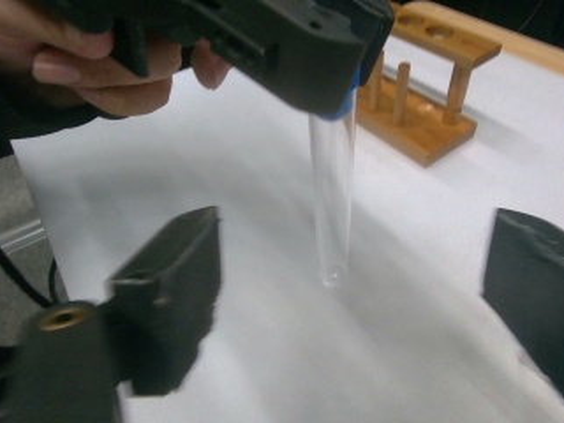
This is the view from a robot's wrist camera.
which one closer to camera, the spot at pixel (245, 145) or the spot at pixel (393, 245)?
That would be the spot at pixel (393, 245).
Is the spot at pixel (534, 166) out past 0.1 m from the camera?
yes
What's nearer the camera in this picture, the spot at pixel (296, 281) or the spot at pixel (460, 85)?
The spot at pixel (296, 281) is in front.
